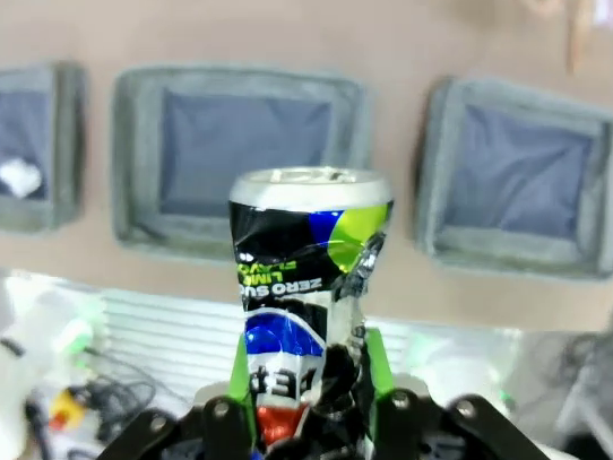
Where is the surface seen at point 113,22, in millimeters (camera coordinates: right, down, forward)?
(-253, -280, 459)

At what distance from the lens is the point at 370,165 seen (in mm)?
506

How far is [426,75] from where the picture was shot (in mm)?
474

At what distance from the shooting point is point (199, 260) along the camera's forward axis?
1.522 feet

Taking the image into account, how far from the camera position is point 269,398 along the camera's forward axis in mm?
114

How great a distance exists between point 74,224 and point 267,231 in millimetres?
547

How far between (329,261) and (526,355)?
1851 millimetres

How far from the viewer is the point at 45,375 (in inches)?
24.96

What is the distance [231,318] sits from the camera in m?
0.74

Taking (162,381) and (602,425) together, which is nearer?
(162,381)

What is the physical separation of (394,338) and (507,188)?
1.194ft

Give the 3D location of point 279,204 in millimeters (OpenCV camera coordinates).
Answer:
(-6, -6, 101)

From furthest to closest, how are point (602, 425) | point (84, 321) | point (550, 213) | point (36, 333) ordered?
point (602, 425)
point (84, 321)
point (36, 333)
point (550, 213)

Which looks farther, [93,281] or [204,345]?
[204,345]

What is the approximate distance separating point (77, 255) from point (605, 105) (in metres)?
0.81

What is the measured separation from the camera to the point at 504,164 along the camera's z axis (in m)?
0.49

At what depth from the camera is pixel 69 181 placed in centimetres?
48.0

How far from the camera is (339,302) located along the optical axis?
0.11 meters

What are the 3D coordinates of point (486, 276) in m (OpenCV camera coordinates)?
(0.255, 0.063, 0.546)

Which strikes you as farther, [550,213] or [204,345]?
[204,345]

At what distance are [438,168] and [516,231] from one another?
0.588ft

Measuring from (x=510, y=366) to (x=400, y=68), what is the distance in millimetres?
620

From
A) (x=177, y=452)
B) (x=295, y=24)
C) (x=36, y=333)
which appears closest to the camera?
(x=177, y=452)
